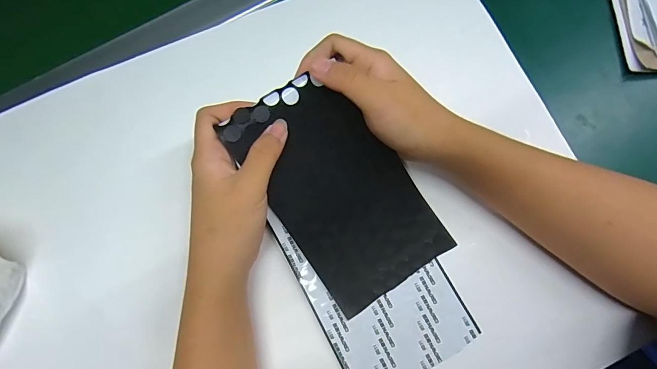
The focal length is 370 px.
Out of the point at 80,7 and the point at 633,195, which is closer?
the point at 633,195

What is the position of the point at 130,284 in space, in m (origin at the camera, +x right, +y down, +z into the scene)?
(-0.181, 0.092, 0.335)

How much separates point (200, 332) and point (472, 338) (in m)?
0.189

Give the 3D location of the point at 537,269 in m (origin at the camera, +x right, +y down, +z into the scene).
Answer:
(0.156, 0.063, 0.273)

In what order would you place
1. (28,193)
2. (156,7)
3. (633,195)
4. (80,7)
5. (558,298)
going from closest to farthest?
(633,195) → (558,298) → (28,193) → (80,7) → (156,7)

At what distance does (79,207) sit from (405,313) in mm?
284

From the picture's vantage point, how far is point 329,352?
0.265 metres

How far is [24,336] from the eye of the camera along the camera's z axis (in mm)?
275

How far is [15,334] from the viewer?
273 mm

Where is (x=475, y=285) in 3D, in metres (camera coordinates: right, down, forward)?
(0.110, 0.076, 0.275)

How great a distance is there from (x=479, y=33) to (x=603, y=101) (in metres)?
0.117

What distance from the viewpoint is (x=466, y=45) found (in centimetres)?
33.3

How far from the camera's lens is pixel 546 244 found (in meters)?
0.263

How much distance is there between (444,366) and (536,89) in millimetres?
233

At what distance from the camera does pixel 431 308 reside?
272 mm

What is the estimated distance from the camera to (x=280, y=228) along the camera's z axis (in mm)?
278

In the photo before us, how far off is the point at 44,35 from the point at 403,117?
3.502ft

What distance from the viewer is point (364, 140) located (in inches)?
10.65

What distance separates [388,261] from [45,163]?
0.966 feet

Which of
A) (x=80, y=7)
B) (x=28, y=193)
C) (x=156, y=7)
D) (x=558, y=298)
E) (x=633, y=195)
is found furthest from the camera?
(x=156, y=7)

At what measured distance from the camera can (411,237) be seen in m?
0.278

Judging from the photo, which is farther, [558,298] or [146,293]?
[146,293]

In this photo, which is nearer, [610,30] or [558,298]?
[558,298]
